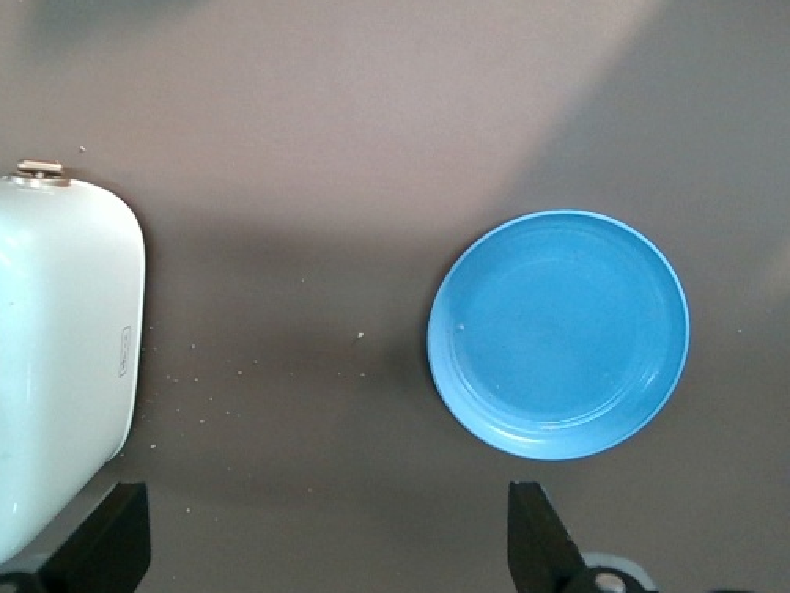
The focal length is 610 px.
remaining gripper advance to the toaster at (16, 337)?
Answer:
16.1cm
How far above or below the gripper's pointing line does the toaster at (16, 337) sit in the in-hand camera?
Answer:
0.9cm up
How far to the side of the end effector does the toaster at (16, 337) lie?
Answer:
17.8cm to the left
